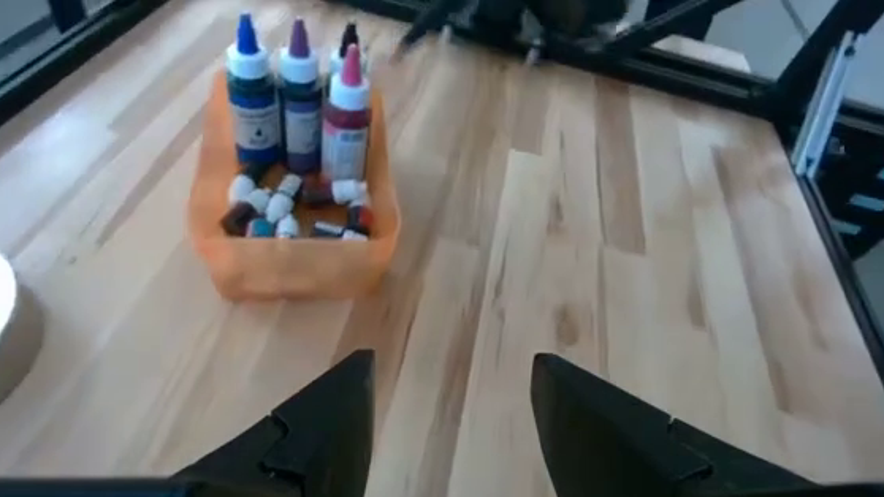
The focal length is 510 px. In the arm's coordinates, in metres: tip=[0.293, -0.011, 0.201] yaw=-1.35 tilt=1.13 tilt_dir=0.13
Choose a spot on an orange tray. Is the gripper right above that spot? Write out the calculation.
Orange tray: at (287, 265)
Spot straight below the gripper: below the picture
Offset right in the picture ≈ -0.066 m
Offset up in the picture ≈ 0.168 m
Picture right, in the arm's axes = (cos(yaw), sin(yaw)) = (cos(-1.35), sin(-1.35)) = (0.219, -0.976)
Picture up, in the arm's axes = (-sin(yaw), cos(yaw)) = (0.976, 0.219)
Move = offset right × picture right + offset up × picture up = -0.066 × (0.219, -0.976) + 0.168 × (0.976, 0.219) = (0.150, 0.101) m
New position = tip + move = (0.293, -0.011) + (0.150, 0.101) = (0.443, 0.090) m
Distance to move = √(0.150² + 0.101²) = 0.181 m
Lined up (within 0.02 m)? 0.181 ≥ 0.02, so no
